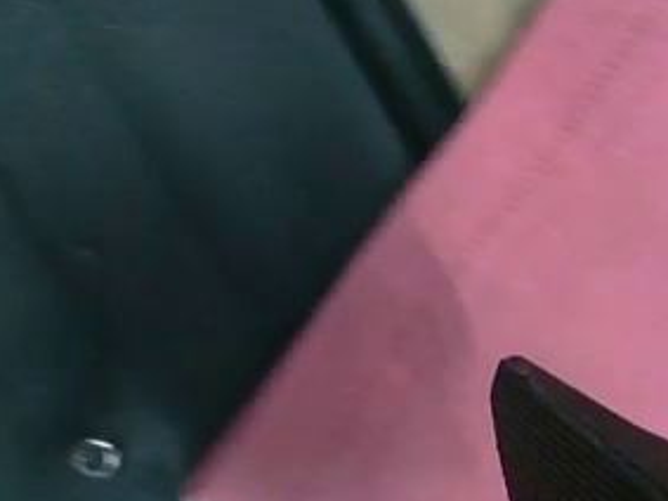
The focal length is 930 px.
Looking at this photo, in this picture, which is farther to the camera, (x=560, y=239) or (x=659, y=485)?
(x=560, y=239)

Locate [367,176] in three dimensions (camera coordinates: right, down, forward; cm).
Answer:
(0.5, -1.3, 15.8)

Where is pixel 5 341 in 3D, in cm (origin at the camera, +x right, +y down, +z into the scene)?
(-6.0, 1.7, 16.4)

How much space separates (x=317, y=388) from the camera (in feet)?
0.543

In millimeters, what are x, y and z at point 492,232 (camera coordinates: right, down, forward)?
(27, -3, 162)

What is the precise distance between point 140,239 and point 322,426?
4.7 centimetres

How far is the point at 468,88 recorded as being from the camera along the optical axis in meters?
0.155

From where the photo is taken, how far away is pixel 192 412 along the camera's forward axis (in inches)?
6.65

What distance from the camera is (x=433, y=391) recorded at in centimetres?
16.7

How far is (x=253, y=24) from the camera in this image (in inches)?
5.94

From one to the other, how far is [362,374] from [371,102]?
48 millimetres

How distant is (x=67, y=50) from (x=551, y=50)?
3.13 inches

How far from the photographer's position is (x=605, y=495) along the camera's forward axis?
0.103 m

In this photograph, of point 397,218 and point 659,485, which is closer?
point 659,485

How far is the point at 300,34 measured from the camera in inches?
5.97

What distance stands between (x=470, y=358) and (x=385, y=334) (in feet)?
0.052

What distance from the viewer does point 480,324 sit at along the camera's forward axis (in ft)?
0.542

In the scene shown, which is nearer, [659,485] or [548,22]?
[659,485]

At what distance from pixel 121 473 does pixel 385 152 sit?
0.077 m

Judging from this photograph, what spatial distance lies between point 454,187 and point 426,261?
0.013 m

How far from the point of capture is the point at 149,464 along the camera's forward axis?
171 millimetres
